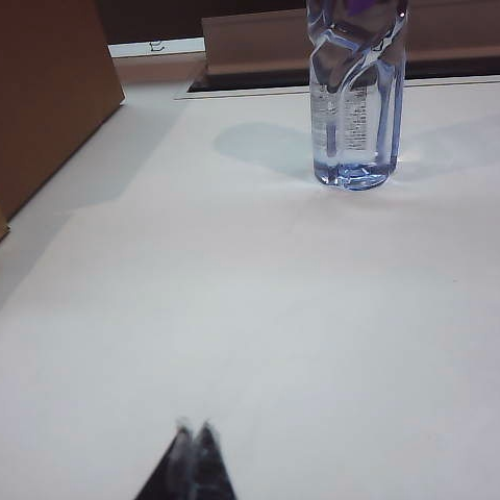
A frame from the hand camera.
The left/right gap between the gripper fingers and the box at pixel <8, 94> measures 18 centimeters left.
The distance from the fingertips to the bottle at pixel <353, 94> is 26 centimeters.
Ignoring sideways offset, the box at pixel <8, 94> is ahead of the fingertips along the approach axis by 32 centimeters.
